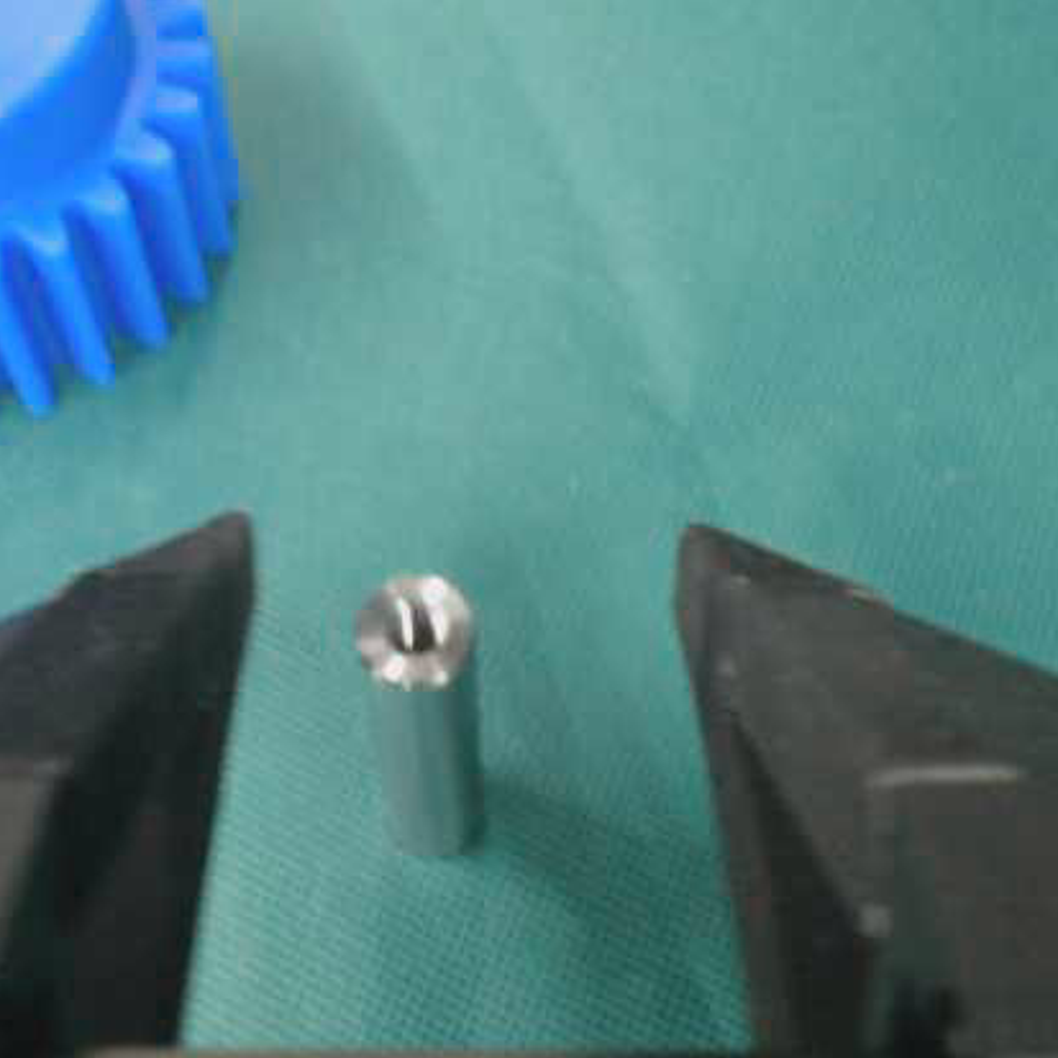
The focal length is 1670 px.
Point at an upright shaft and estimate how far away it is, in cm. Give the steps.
Pixel: (418, 713)
Edge pixels: (373, 718), (478, 713)
Size in pixels = √((478 − 373)² + (718 − 713)²) = 105 px
Real size ≈ 1.1 cm
Depth = focal length × real size / size in pixels = 1670 × 1.1 / 105 = 17.5 cm
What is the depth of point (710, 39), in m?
0.266
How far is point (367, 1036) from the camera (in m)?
0.186
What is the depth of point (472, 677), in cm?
16.8
